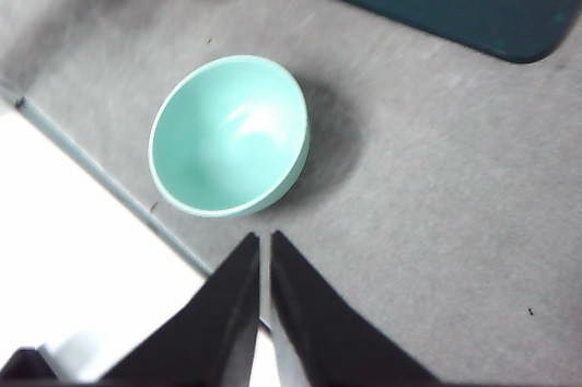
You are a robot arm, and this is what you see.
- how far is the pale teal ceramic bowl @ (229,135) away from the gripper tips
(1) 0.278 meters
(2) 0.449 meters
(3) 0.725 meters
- (1)
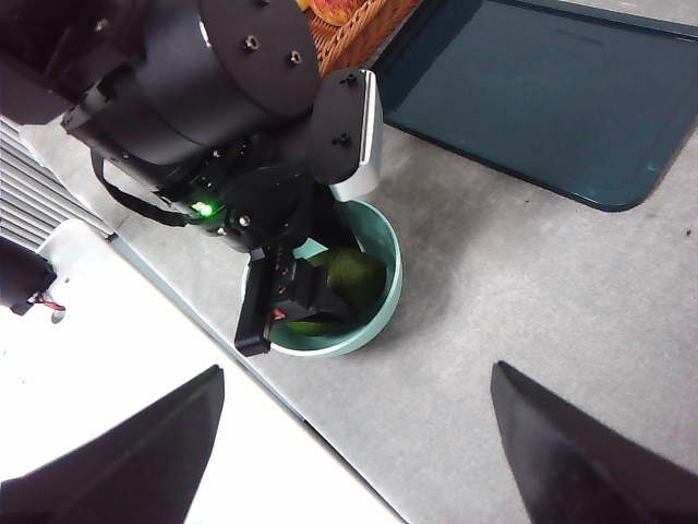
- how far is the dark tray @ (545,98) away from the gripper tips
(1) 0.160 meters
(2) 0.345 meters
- (2)
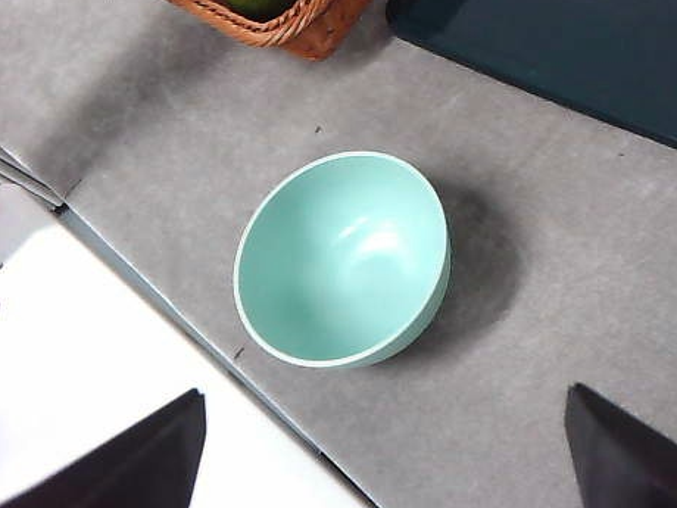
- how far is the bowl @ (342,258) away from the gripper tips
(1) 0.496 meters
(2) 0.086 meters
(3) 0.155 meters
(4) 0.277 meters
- (4)
